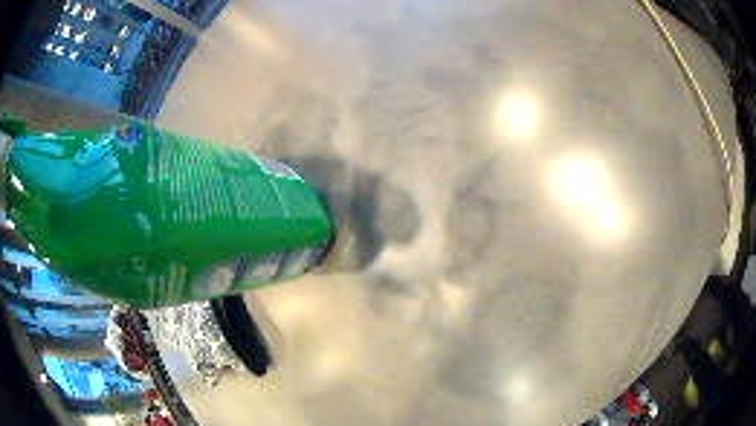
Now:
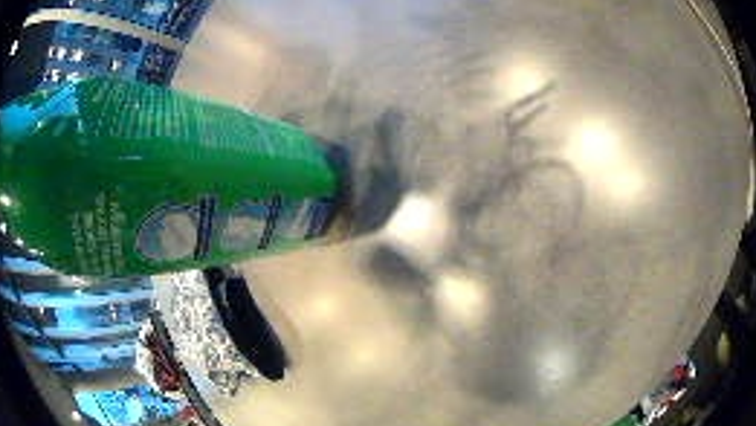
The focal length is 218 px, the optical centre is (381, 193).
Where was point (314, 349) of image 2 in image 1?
[296, 353]
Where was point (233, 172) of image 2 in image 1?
[263, 237]
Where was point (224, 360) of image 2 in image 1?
[214, 355]
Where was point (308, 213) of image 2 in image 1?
[309, 254]
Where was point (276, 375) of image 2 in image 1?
[259, 372]
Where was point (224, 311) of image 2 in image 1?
[220, 315]
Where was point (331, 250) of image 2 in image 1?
[324, 277]
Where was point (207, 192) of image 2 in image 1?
[246, 253]
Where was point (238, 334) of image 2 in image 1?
[231, 335]
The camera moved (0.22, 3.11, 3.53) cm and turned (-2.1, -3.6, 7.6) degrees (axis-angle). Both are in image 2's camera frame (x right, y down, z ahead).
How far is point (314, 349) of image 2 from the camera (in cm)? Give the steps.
In image 1: (296, 353)
Lens distortion: too large to triangulate
Depth ≈ 13.7 cm
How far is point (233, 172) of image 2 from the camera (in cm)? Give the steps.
In image 1: (263, 237)
Lens distortion: too large to triangulate
Depth ≈ 6.3 cm
